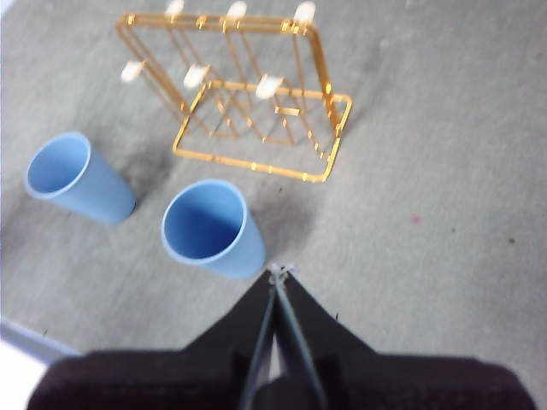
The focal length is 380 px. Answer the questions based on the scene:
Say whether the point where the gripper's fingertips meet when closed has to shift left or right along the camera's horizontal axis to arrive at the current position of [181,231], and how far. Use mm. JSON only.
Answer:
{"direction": "left", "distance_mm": 97}

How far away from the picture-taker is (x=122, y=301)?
1.488 feet

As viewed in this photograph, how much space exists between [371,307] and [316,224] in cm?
10.8

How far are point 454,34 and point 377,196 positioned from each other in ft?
0.827

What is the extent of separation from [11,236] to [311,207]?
422 mm

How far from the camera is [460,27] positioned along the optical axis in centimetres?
50.5

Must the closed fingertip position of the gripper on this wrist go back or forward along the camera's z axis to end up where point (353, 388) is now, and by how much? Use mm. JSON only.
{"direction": "back", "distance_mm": 80}

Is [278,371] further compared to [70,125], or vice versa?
[70,125]

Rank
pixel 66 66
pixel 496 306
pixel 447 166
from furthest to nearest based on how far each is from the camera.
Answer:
1. pixel 66 66
2. pixel 447 166
3. pixel 496 306

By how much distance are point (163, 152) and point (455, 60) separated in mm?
401

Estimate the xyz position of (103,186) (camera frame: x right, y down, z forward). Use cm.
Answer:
(-20.5, -2.0, 45.0)

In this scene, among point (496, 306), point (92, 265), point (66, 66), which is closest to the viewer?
point (496, 306)

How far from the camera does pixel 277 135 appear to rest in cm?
50.2

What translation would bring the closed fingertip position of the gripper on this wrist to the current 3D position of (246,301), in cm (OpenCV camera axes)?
(-0.9, 0.0, -3.1)

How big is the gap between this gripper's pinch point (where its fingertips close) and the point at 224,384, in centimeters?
8.1

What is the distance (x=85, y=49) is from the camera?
0.681 metres

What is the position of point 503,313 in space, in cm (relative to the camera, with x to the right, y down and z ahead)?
(20.5, 10.1, 35.5)

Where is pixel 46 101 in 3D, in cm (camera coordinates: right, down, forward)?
(-39.0, -17.1, 64.6)

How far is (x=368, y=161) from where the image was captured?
1.491 ft

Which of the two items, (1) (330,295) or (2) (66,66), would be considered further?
(2) (66,66)

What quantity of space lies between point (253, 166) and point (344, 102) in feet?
0.472

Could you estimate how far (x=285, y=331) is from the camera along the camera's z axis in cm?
10.3

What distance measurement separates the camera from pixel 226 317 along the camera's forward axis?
94 mm

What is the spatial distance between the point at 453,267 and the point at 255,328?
13.57 inches

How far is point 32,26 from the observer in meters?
0.757

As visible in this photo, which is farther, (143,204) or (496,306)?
(143,204)

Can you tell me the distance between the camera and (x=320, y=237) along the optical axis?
429 millimetres
